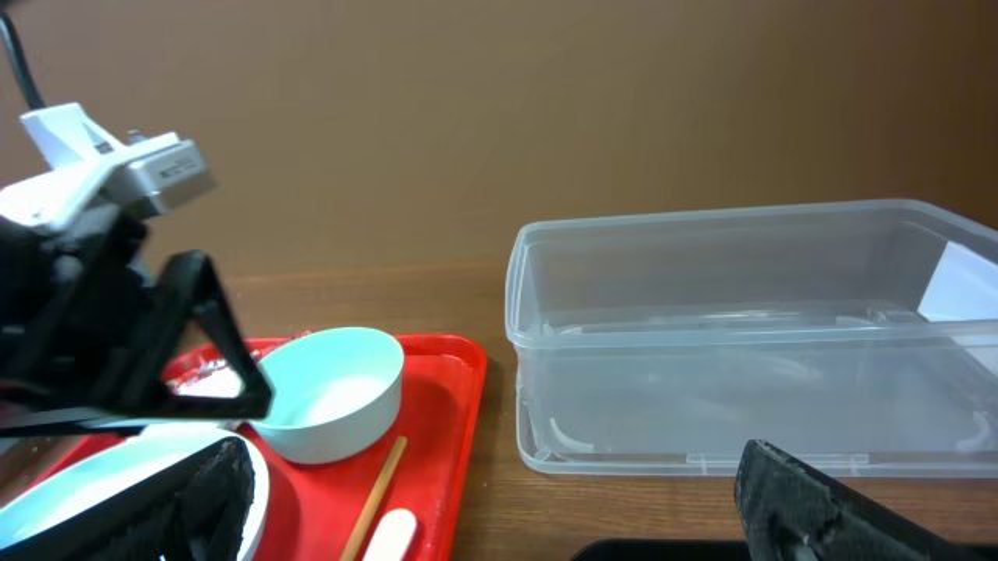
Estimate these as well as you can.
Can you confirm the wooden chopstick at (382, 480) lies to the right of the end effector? no
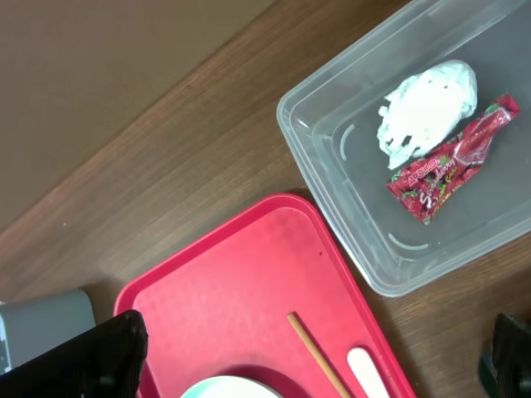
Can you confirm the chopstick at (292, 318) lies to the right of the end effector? no
